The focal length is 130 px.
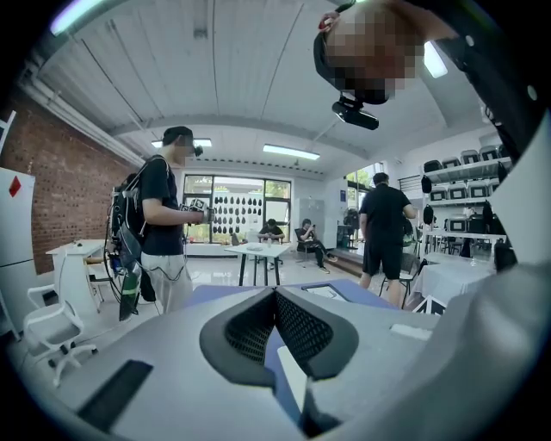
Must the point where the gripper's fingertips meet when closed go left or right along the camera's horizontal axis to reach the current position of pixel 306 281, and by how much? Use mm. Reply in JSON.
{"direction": "right", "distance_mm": 625}

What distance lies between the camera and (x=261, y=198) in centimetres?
477.9

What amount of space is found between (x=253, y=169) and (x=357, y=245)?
500.5cm

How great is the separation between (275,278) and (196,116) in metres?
3.70

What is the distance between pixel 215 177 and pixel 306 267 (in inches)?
168.12

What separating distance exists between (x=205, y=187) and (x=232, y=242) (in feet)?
7.21

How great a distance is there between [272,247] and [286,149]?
206.4 cm

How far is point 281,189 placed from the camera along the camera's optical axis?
4.99 m

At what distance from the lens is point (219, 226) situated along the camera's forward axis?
4.39 metres

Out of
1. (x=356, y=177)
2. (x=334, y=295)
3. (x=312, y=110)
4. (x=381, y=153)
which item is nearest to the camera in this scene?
(x=334, y=295)

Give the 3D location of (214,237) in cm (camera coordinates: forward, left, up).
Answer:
(434.7, 221.4, -54.7)

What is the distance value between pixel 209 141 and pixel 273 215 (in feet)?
10.89

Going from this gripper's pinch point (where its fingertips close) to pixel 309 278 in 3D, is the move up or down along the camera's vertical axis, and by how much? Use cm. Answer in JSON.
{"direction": "down", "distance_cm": 123.8}

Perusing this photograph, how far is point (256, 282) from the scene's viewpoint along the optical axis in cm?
255.8

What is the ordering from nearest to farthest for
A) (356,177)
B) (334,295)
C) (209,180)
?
(334,295) → (209,180) → (356,177)

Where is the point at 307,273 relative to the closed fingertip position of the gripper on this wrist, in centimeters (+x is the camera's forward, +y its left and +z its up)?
(294.0, -76.2, -123.0)

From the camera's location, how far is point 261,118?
207.1 centimetres

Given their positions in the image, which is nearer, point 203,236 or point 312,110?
point 312,110

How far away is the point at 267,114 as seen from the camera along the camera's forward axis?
1982 millimetres

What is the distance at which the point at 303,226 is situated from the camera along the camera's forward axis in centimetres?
378.3

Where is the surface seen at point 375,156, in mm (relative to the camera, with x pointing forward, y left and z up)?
(2741, -2642, 1759)

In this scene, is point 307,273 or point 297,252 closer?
point 307,273

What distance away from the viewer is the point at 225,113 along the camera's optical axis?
186.2 cm

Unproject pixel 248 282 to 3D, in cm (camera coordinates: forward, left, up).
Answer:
(254.8, 59.8, -126.7)

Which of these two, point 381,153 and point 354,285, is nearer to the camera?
point 354,285

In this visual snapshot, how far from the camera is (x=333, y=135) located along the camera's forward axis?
246.5cm

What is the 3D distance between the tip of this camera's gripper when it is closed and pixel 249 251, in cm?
166.8
